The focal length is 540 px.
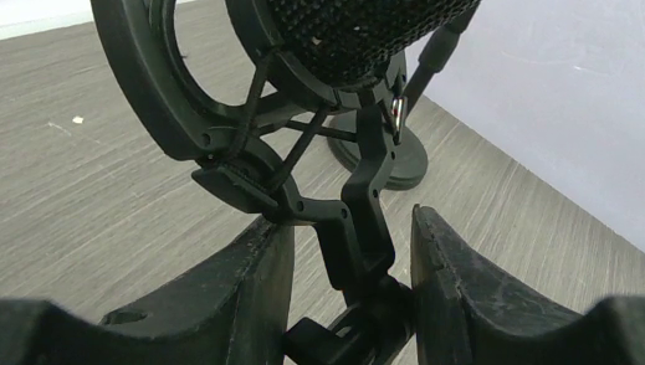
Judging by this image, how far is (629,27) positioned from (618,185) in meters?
0.188

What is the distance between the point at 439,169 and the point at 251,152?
1.578ft

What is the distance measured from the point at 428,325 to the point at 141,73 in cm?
7.0

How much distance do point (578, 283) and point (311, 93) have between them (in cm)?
49.8

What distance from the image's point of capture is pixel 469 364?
0.220 feet

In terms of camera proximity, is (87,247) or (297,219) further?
(87,247)

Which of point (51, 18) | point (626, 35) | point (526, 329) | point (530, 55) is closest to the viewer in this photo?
point (526, 329)

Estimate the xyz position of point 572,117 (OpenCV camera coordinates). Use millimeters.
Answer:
(301, -78, 623)

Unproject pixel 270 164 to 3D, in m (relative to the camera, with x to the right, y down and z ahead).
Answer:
(-0.011, -0.004, 0.117)

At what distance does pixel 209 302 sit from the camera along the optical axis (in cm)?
8.2

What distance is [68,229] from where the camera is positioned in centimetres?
34.8

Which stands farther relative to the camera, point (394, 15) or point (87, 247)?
point (87, 247)

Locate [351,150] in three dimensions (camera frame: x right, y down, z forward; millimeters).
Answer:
(28, -30, 508)

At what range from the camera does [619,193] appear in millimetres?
629

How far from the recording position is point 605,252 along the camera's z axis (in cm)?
59.1

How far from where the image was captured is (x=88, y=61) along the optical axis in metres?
0.469

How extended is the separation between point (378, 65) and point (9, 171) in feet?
1.050

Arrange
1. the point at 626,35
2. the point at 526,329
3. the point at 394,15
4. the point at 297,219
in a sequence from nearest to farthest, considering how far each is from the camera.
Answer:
the point at 526,329, the point at 394,15, the point at 297,219, the point at 626,35

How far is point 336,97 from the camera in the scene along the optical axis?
0.393ft

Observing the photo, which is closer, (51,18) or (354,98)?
(354,98)

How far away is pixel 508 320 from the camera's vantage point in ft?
0.228

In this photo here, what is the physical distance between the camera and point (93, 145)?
1.326 feet
